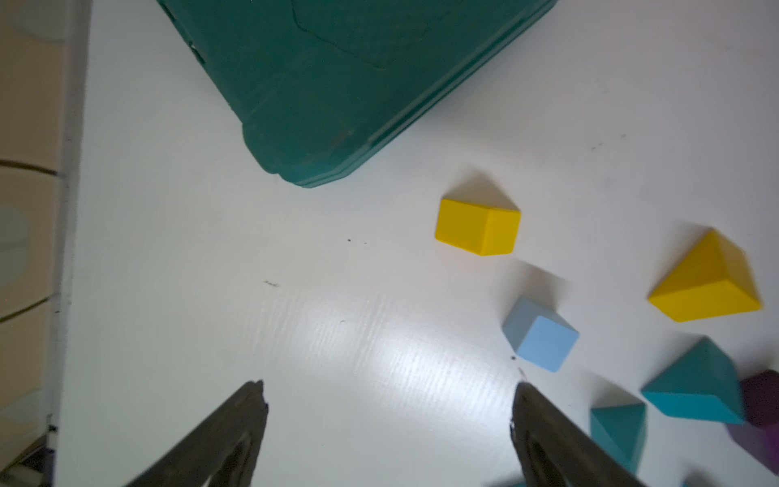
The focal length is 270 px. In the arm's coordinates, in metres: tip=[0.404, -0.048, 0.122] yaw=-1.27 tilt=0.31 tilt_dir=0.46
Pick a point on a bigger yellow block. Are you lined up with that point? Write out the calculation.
Bigger yellow block: at (480, 229)
Spot straight below the gripper: (396, 289)
Error right in the picture ≈ 0.052 m
Error up in the picture ≈ 0.046 m
Picture right, in the arm's axes = (cos(yaw), sin(yaw)) = (cos(-1.27), sin(-1.27)) = (0.296, -0.955)
Picture up, in the arm's axes = (-sin(yaw), cos(yaw)) = (0.955, 0.296)
Move = error right × picture right + error up × picture up = 0.052 × (0.296, -0.955) + 0.046 × (0.955, 0.296) = (0.059, -0.036) m
Goal = tip + move = (0.404, -0.048) + (0.059, -0.036) = (0.463, -0.084) m
Length of the move = √(0.059² + (-0.036)²) = 0.069 m
Lined up (within 0.02 m)? 0.069 ≥ 0.02, so no
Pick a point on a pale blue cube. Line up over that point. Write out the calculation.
Pale blue cube: at (542, 337)
Spot straight below the gripper: (396, 289)
Error right in the picture ≈ 0.092 m
Error up in the picture ≈ -0.018 m
Picture right, in the arm's axes = (cos(yaw), sin(yaw)) = (cos(-1.27), sin(-1.27)) = (0.296, -0.955)
Picture up, in the arm's axes = (-sin(yaw), cos(yaw)) = (0.955, 0.296)
Move = error right × picture right + error up × picture up = 0.092 × (0.296, -0.955) + (-0.018) × (0.955, 0.296) = (0.010, -0.093) m
Goal = tip + move = (0.404, -0.048) + (0.010, -0.093) = (0.414, -0.141) m
Length of the move = √(0.010² + (-0.093)²) = 0.094 m
Lined up to begin with (within 0.02 m)? 0.094 ≥ 0.02, so no
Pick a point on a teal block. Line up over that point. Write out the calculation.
Teal block: at (696, 389)
Spot straight below the gripper: (396, 289)
Error right in the picture ≈ 0.201 m
Error up in the picture ≈ -0.055 m
Picture right, in the arm's axes = (cos(yaw), sin(yaw)) = (cos(-1.27), sin(-1.27)) = (0.296, -0.955)
Picture up, in the arm's axes = (-sin(yaw), cos(yaw)) = (0.955, 0.296)
Move = error right × picture right + error up × picture up = 0.201 × (0.296, -0.955) + (-0.055) × (0.955, 0.296) = (0.007, -0.208) m
Goal = tip + move = (0.404, -0.048) + (0.007, -0.208) = (0.411, -0.256) m
Length of the move = √(0.007² + (-0.208)²) = 0.208 m
Lined up to begin with (within 0.02 m)? 0.208 ≥ 0.02, so no
